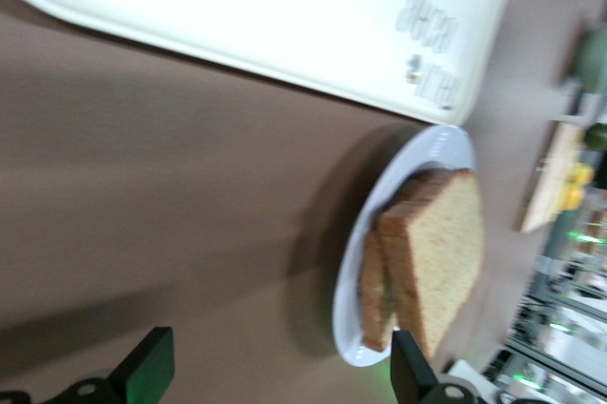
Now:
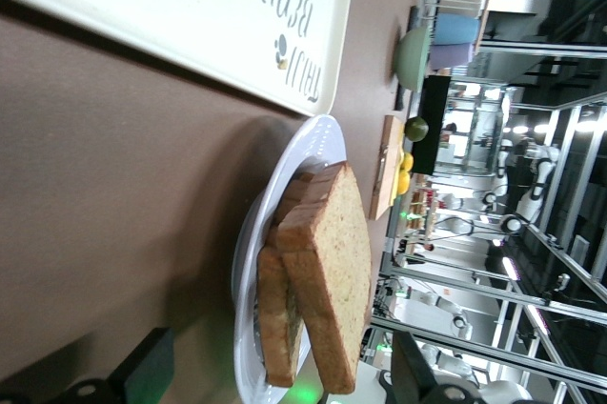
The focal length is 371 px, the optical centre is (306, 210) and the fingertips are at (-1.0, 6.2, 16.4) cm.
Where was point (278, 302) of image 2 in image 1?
[377, 276]
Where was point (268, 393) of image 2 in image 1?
[360, 351]
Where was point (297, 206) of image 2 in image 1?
[404, 201]
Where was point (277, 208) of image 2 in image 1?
[390, 201]
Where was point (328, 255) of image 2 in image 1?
[421, 246]
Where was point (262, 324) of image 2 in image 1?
[363, 292]
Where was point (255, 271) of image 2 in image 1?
[362, 247]
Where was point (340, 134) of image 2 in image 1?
[466, 143]
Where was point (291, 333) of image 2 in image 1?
[388, 307]
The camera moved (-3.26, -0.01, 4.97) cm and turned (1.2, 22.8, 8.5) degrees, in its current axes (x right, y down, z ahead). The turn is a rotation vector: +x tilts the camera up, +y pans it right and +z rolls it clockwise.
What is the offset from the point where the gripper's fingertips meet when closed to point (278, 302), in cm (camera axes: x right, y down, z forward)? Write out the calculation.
Match in image 1: (377, 276)
Lens distortion: small
Without the rotation = (377, 276) rotated by (-1.2, -22.8, -8.5) degrees = (238, 284)
Disparity in x = 238 − 278 = -40 px
Pixels from centre = 238 − 306 = -68 px
Depth = (focal length × move right − pixels from centre × move ahead) / disparity = (371 × (-3.26) − (-68) × 4.97) / (-40) = (-1209.46 − (-337.96)) / (-40) = -871.5 / (-40) = 21.8 cm
Right of the camera = (x − centre x) × depth / focal length = (278 − 306) × 21.8 / 371 = -1.6 cm
Down from the camera = (y − centre y) × depth / focal length = (302 − 210) × 21.8 / 371 = 5.4 cm
Offset = (right, down, depth) − fingertips = (-1.6, 5.4, 21.8) − (-1.0, 6.2, 16.4) = (-0.6, -0.8, 5.4) cm
If I closed now, would that point be between the fingertips? no
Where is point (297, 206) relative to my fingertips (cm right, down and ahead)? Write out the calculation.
Match in image 1: (404, 201)
Lens distortion: small
Without the rotation = (404, 201) rotated by (-1.2, -22.8, -8.5) degrees = (253, 206)
Disparity in x = 253 − 297 = -44 px
Pixels from centre = 253 − 306 = -53 px
Depth = (focal length × move right − pixels from centre × move ahead) / disparity = (371 × (-3.26) − (-53) × 4.97) / (-44) = (-1209.46 − (-263.41)) / (-44) = -946.05 / (-44) = 21.5 cm
Right of the camera = (x − centre x) × depth / focal length = (297 − 306) × 21.5 / 371 = -0.5 cm
Down from the camera = (y − centre y) × depth / focal length = (206 − 210) × 21.5 / 371 = -0.2 cm
Offset = (right, down, depth) − fingertips = (-0.5, -0.2, 21.5) − (-1.0, 6.2, 16.4) = (0.5, -6.4, 5.1) cm
If I closed now, would that point be between the fingertips? no
